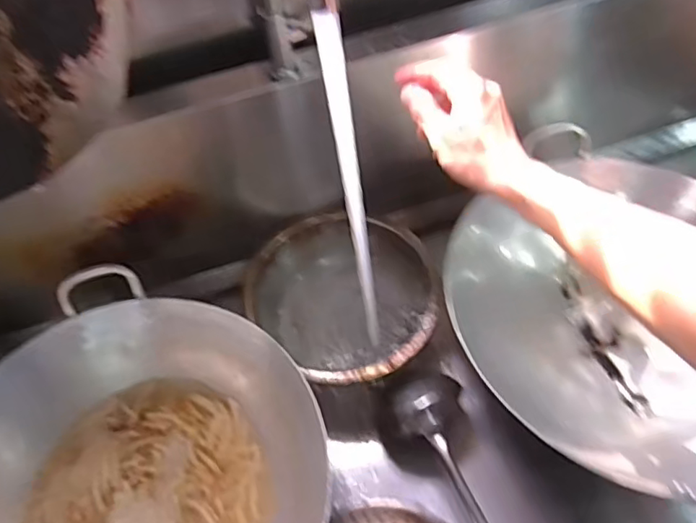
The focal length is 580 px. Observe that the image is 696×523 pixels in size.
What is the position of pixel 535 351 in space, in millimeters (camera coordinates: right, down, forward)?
(268, 129, 825)

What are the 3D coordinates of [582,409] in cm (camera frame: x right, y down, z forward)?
(32.4, 20.5, 79.7)

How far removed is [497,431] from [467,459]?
61mm

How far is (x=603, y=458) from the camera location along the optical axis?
71.0cm

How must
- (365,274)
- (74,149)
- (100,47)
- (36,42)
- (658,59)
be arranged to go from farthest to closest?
(658,59) > (365,274) > (74,149) > (100,47) > (36,42)

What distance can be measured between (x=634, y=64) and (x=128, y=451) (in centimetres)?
138.1

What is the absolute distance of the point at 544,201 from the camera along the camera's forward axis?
0.48m

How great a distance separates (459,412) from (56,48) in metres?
0.69

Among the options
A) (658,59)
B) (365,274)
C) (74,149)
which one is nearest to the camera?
(74,149)

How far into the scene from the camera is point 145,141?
107.1 centimetres

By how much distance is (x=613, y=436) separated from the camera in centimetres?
76.1

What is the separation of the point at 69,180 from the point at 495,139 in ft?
2.53

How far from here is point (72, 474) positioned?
0.77 m

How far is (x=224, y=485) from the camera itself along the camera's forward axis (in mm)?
761

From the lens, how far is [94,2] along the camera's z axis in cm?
45.7

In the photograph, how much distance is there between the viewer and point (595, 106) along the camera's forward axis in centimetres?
151.2

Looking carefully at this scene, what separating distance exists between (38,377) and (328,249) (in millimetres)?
444

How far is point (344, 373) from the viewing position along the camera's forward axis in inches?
30.95

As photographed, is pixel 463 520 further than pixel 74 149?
Yes

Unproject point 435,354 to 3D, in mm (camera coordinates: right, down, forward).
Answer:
(134, 142, 879)

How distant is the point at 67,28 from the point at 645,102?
1.36 meters

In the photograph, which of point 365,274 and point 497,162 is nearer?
point 497,162
